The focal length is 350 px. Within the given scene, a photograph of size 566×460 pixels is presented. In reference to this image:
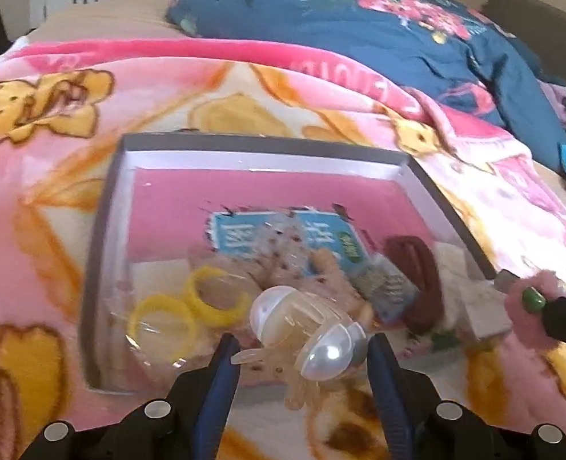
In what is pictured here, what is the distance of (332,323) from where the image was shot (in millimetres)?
95

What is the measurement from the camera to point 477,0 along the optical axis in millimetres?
1934

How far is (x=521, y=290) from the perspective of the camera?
0.130m

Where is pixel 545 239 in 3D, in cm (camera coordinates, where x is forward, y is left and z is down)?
(38.8, -36.1, 0.6)

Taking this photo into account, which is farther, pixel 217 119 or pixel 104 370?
pixel 217 119

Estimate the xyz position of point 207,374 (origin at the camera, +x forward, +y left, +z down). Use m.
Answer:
(0.092, 0.022, 0.040)

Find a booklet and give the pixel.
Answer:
[245, 230]

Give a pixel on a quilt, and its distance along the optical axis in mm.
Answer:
(388, 27), 517 mm

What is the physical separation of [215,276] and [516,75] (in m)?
0.718

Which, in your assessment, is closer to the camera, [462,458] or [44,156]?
[462,458]

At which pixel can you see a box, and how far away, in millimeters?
(414,188), 365 millimeters

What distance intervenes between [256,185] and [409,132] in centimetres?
27.7

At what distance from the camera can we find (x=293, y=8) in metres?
0.549

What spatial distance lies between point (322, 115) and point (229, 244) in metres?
0.265

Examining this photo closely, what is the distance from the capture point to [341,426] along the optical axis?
0.589 ft

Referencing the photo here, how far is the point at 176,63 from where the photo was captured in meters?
0.459

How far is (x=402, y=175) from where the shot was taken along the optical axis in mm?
381

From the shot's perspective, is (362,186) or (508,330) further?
(362,186)

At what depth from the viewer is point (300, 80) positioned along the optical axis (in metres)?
0.486
